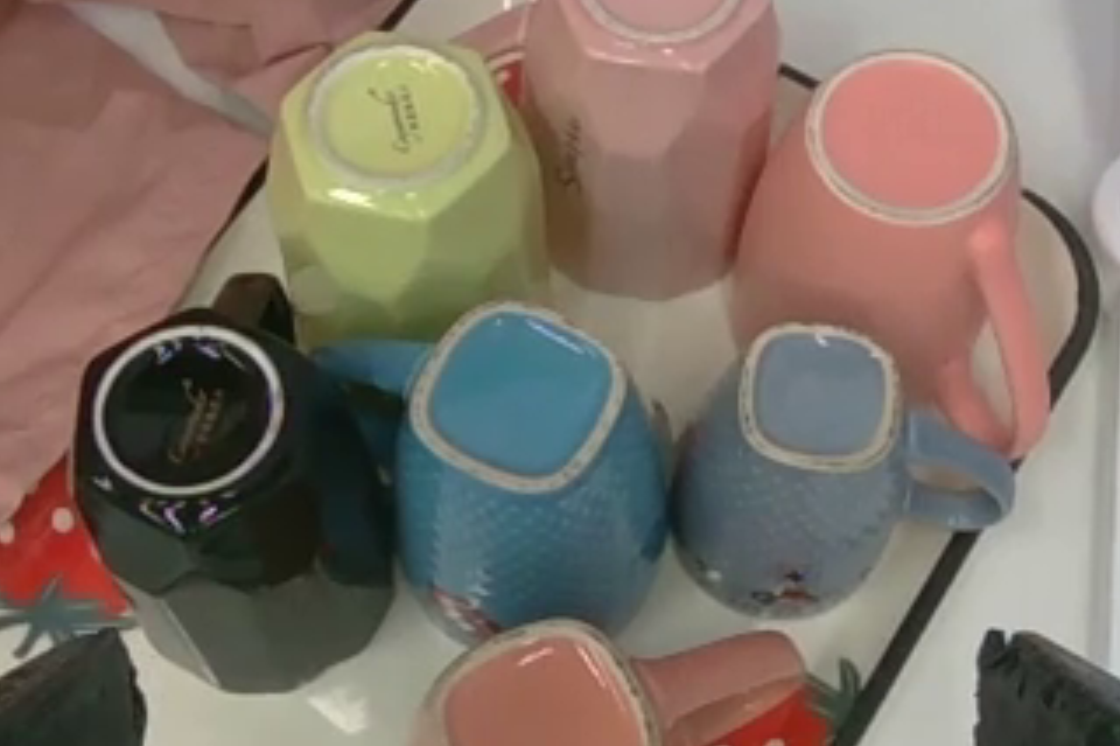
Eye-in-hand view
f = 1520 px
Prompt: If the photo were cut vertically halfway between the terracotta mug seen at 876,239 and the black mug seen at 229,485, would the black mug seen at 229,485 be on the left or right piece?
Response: left

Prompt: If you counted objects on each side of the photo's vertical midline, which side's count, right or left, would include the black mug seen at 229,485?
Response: left

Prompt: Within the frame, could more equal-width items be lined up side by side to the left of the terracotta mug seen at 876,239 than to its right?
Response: yes

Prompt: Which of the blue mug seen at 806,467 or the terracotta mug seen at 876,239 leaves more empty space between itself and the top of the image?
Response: the blue mug

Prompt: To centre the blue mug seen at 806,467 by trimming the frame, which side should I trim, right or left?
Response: left

